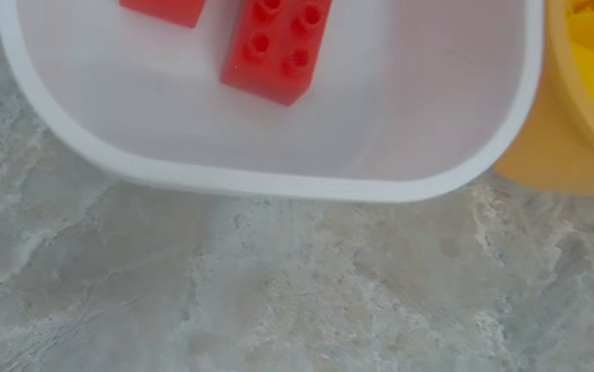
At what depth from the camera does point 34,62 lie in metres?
0.13

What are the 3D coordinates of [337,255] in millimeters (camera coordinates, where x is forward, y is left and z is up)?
(227, -14, -28)

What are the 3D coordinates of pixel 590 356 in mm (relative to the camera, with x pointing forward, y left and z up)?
(266, -121, -72)

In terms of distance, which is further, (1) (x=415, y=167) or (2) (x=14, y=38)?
(1) (x=415, y=167)

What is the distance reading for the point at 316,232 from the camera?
0.23m

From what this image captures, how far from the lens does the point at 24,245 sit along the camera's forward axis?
17.7 cm

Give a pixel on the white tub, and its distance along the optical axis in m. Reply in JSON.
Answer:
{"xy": [255, 185], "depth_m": 0.147}

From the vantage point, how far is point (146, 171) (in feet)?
0.45

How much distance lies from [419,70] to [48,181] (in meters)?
0.15

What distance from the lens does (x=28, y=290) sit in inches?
6.90

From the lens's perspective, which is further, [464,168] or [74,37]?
[74,37]

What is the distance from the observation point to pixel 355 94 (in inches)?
9.33

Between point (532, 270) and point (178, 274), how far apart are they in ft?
0.51

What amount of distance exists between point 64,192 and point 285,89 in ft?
0.31

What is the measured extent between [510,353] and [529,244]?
0.149 ft

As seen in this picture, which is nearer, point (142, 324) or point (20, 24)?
point (20, 24)

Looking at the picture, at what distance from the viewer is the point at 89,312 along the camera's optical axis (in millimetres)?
183

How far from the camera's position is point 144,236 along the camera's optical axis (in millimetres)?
197
